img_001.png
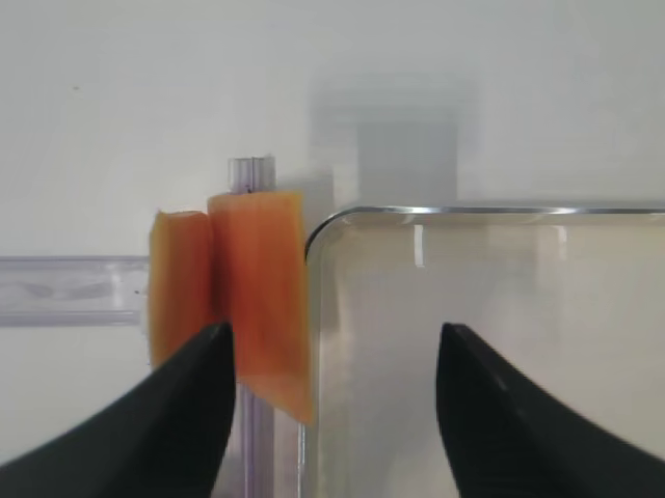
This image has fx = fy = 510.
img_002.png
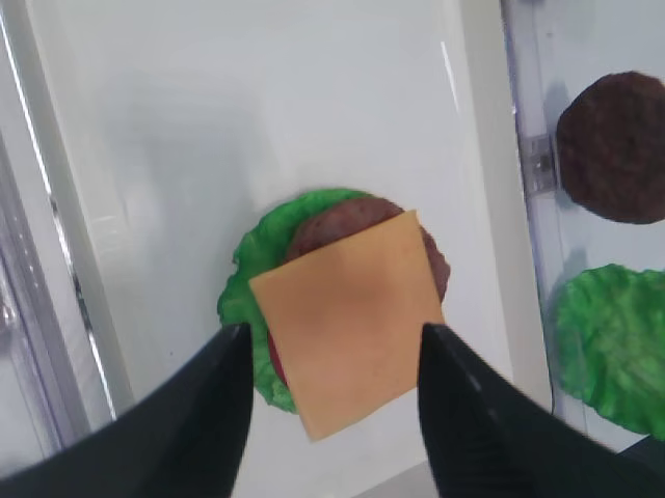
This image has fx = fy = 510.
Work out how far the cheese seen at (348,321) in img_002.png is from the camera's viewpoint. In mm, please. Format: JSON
{"estimate_mm": 228}
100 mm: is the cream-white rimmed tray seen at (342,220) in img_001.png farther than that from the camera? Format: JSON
{"estimate": true}
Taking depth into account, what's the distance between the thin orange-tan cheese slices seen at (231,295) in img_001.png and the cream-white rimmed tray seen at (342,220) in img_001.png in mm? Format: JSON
{"estimate_mm": 72}
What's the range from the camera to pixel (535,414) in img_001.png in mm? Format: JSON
{"estimate_mm": 78}
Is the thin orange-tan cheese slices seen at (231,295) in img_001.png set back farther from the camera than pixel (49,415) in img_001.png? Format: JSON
{"estimate": false}
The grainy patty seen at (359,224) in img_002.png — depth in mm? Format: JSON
{"estimate_mm": 245}
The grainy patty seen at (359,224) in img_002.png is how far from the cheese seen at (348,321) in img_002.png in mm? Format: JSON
{"estimate_mm": 47}
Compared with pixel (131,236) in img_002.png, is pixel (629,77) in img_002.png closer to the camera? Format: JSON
{"estimate": false}
